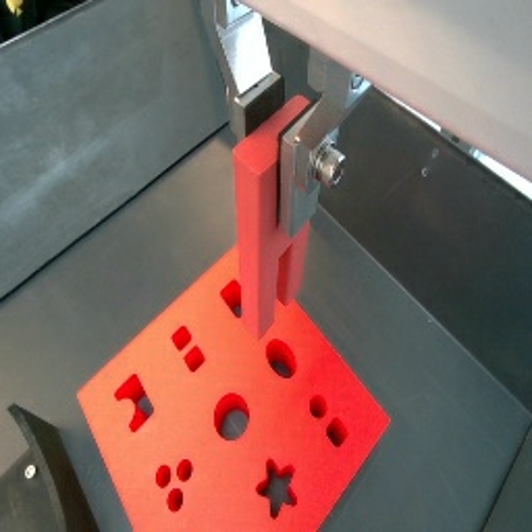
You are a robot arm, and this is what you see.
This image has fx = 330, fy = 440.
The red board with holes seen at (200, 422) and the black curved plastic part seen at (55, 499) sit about 13.6 centimetres from each other.
